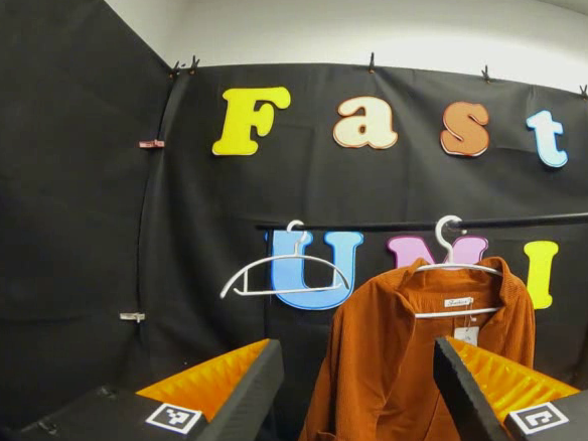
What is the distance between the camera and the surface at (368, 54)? 46.5 in
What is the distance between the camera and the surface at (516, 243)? 37.6 in
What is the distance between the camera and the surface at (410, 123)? 42.4 in
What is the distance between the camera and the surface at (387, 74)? 43.3 in
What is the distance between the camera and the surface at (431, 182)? 41.2 in
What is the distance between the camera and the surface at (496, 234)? 38.2 in
